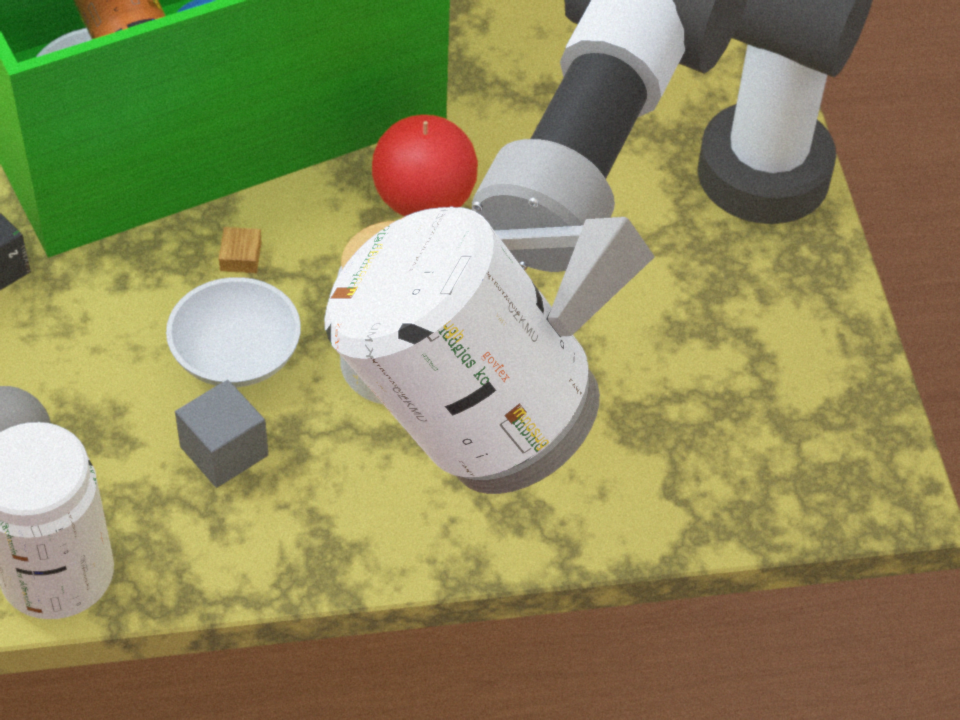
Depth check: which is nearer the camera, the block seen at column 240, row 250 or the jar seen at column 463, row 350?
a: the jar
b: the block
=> a
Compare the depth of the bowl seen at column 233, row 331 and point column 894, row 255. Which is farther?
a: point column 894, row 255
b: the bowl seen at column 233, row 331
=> a
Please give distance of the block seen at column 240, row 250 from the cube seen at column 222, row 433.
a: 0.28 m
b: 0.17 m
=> b
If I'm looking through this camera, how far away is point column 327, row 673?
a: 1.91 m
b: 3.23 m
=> a
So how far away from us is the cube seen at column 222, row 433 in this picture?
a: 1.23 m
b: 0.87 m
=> a
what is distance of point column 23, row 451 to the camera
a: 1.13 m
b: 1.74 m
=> a
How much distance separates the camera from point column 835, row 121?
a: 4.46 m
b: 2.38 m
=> b
